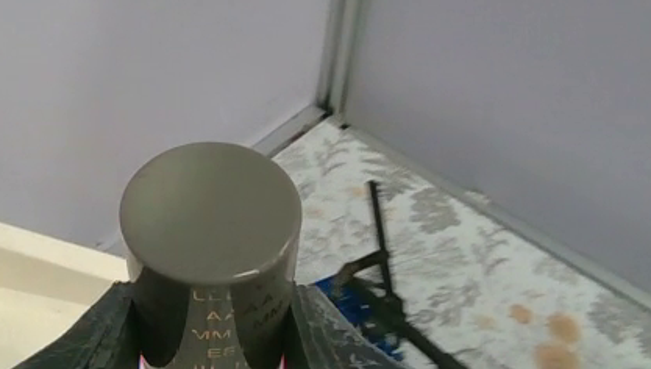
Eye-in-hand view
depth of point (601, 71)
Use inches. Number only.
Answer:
26.2
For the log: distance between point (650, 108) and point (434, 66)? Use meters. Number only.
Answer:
0.216
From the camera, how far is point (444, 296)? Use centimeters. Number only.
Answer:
66.0
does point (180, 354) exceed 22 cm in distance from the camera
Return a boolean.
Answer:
False
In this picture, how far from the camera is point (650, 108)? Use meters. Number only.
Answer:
0.656
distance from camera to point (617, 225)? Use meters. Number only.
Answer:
0.739
